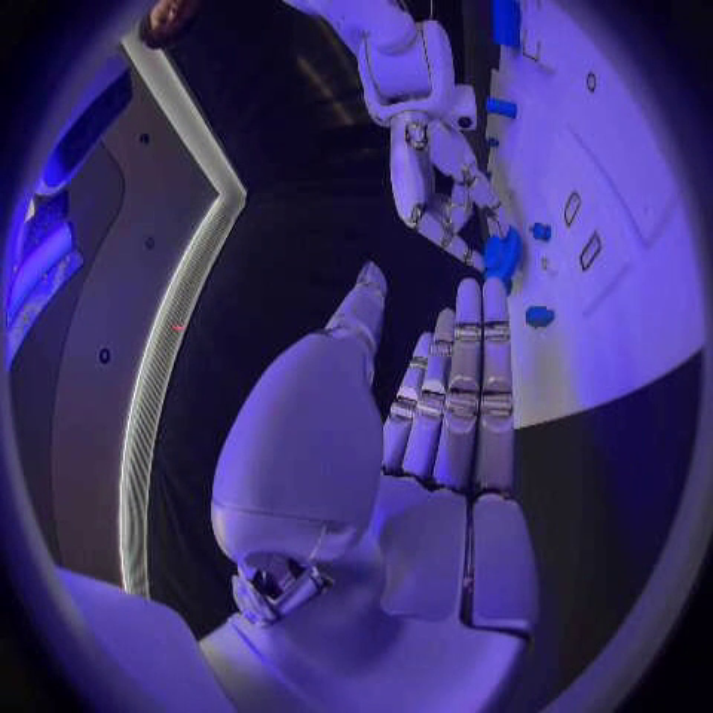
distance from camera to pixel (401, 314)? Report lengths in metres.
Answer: 0.781 m.
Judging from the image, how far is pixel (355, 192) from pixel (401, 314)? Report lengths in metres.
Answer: 0.733 m.
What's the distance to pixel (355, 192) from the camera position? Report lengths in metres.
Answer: 1.061 m.
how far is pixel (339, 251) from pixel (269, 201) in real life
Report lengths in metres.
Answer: 0.857 m.
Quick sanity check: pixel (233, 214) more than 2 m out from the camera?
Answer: No.
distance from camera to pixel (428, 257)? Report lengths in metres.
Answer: 0.832 m.
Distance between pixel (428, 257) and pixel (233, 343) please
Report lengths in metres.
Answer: 1.049 m.
